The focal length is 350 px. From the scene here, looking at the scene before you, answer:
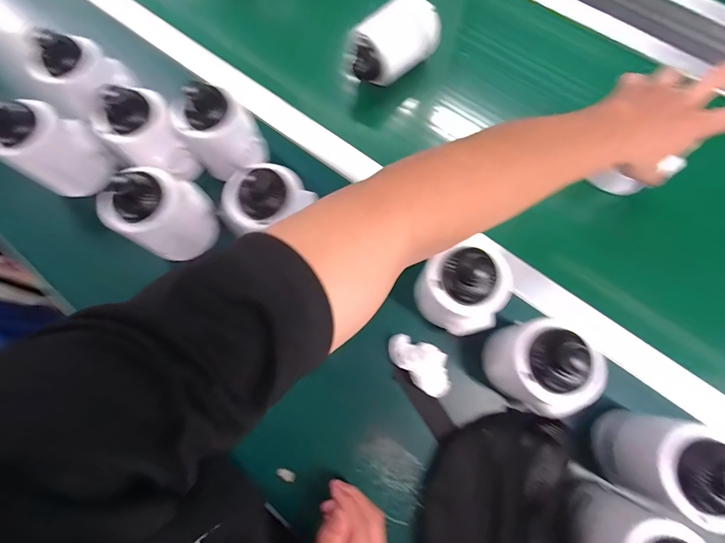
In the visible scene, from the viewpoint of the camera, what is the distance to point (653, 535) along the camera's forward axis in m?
0.262

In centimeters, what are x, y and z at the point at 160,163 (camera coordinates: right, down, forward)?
(-24.2, -13.0, 42.3)

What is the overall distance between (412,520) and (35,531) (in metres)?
0.311

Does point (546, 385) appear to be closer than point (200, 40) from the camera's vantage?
Yes

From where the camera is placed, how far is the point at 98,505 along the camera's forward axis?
157 mm

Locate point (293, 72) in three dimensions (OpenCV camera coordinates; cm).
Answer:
(-22.3, -64.9, 112.0)

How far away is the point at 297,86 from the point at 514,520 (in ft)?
4.058

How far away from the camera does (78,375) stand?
13.6cm

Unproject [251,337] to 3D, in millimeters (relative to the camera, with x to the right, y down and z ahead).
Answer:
(-43, 26, 139)

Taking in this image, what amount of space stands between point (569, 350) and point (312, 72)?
1150 mm

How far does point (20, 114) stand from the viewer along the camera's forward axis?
383 millimetres

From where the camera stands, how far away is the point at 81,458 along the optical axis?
0.486 feet

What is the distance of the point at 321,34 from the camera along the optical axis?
1040 millimetres

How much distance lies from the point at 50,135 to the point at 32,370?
41.2cm

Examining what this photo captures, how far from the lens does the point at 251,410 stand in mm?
144

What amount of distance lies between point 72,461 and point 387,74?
0.507 meters

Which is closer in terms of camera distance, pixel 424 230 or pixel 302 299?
pixel 302 299

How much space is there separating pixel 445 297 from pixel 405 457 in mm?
184

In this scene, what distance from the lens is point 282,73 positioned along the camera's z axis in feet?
3.688

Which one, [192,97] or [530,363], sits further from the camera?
[192,97]

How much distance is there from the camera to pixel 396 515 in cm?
35.7

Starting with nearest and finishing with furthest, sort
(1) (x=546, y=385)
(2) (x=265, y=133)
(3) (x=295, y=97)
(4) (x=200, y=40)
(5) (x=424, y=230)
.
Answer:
(5) (x=424, y=230) < (1) (x=546, y=385) < (2) (x=265, y=133) < (3) (x=295, y=97) < (4) (x=200, y=40)

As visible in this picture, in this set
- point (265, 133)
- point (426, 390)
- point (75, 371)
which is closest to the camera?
point (75, 371)
